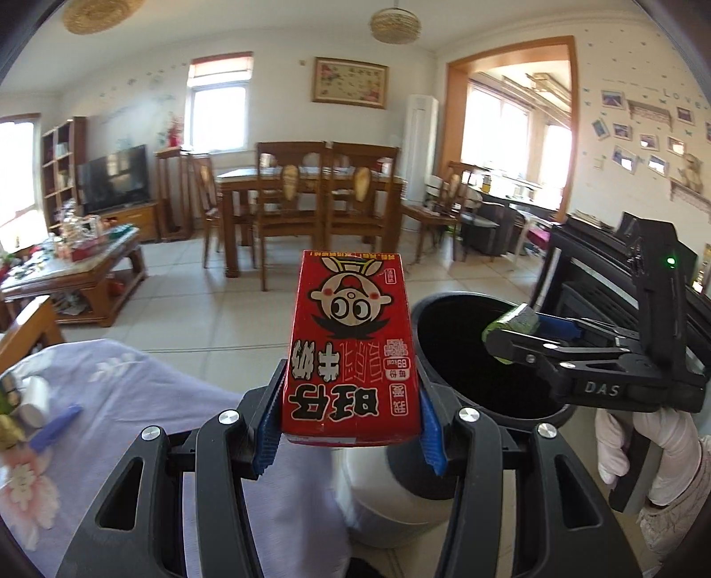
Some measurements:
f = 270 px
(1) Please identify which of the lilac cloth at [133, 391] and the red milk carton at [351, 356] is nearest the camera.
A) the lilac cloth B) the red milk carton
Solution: B) the red milk carton
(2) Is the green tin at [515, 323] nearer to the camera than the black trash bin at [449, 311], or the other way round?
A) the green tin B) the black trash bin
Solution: A) the green tin
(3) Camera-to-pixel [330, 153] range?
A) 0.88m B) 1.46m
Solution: B) 1.46m
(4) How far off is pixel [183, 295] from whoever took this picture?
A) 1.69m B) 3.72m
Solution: A) 1.69m
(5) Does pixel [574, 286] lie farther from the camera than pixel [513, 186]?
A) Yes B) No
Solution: B) No
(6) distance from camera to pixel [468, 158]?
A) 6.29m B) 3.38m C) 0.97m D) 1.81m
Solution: B) 3.38m
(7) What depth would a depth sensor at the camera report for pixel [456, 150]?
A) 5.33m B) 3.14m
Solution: B) 3.14m
